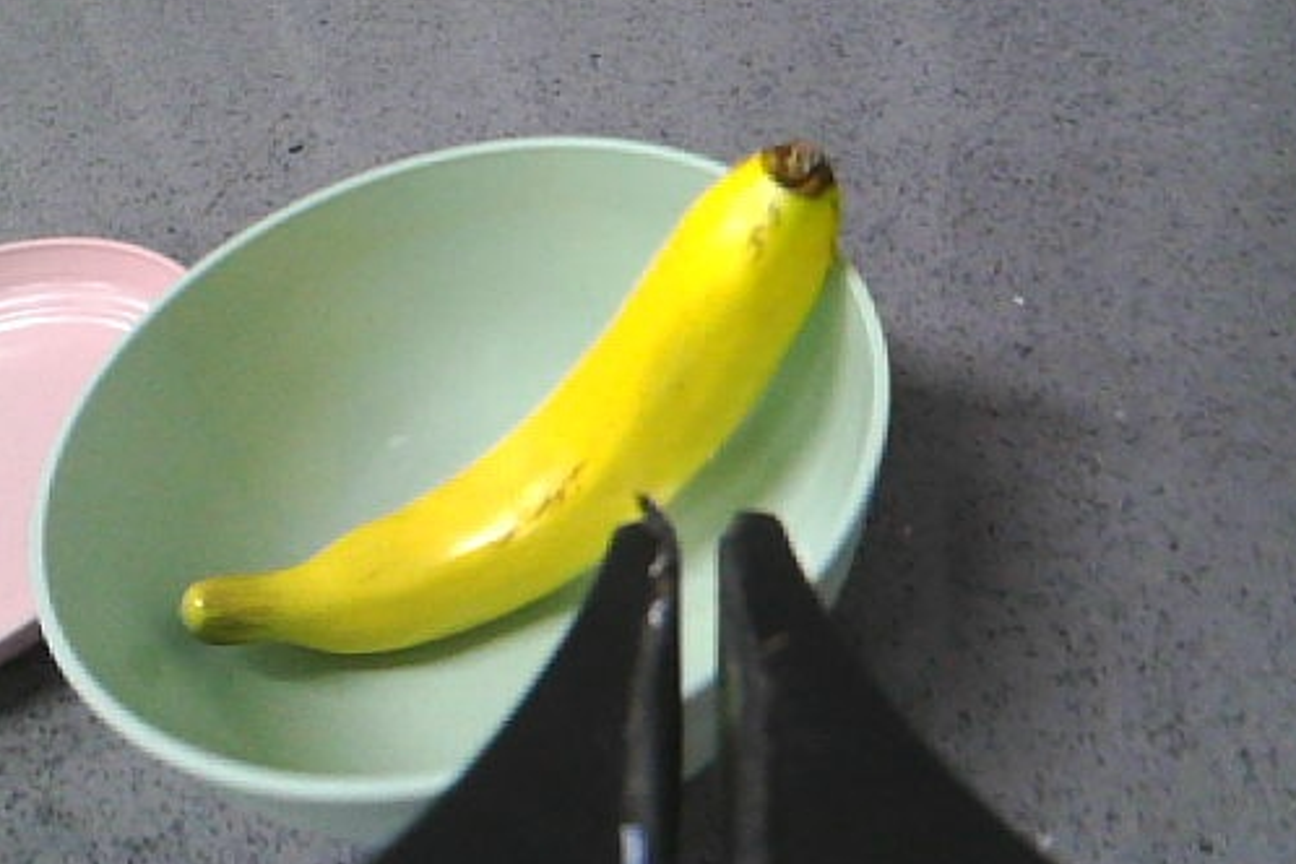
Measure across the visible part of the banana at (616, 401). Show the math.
Actual size ≈ 16.6 cm
Edges: (301, 644), (837, 231)
Size in the image = √((837 − 301)² + (644 − 231)²) = 677 px
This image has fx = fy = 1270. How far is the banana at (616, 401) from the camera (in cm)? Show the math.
Depth = focal length × actual size / size in the image = 1270 × 16.6 / 677 = 31.1 cm
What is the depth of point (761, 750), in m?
0.076
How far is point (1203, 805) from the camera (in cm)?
29.7
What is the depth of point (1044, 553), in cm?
35.3
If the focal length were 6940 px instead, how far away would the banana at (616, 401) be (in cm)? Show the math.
Depth = focal length × actual size / size in the image = 6940 × 16.6 / 677 = 170.2 cm
